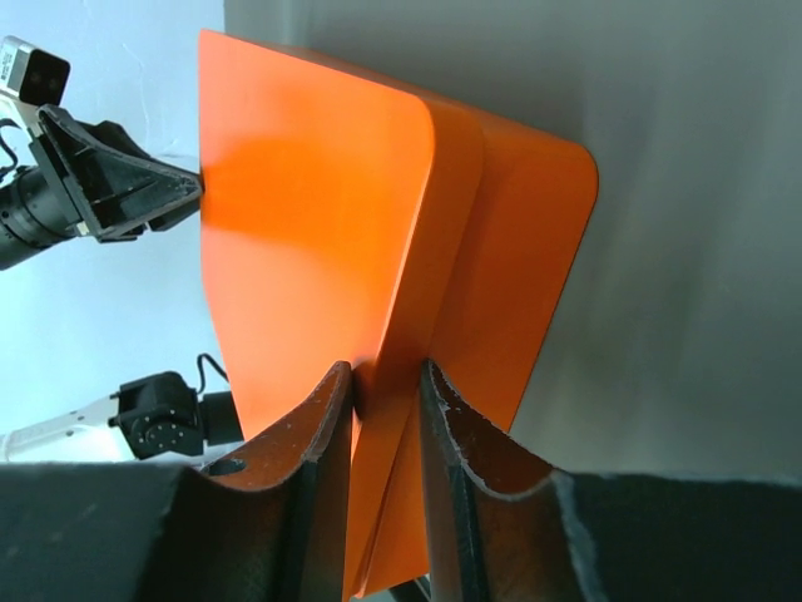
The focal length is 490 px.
From the fingertips, the distance to the orange box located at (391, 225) comes to 0.05 meters.
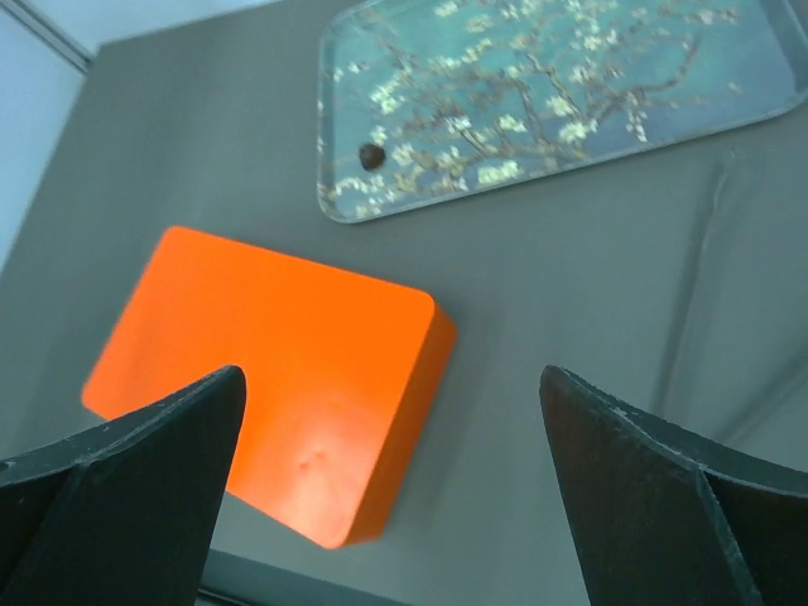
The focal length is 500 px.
From the fingertips, the distance to the orange box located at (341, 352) comes to 0.25 meters.
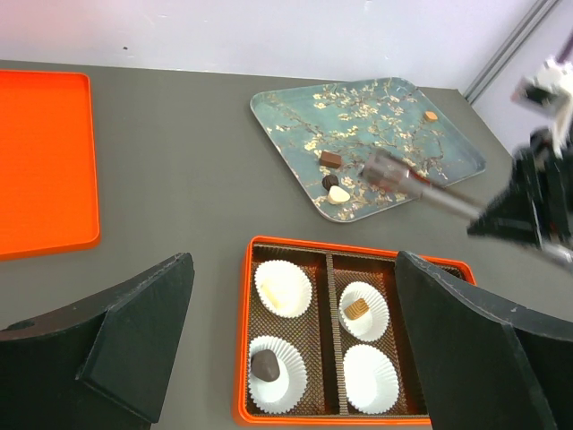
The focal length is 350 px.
From the fingertips, the distance to the orange box located at (462, 269) comes to 0.43 meters.
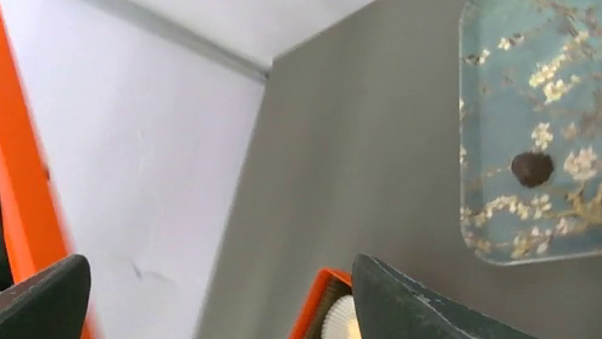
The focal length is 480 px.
From the fingertips, the distance to the blue blossom-printed tray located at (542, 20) comes to 0.44 meters.
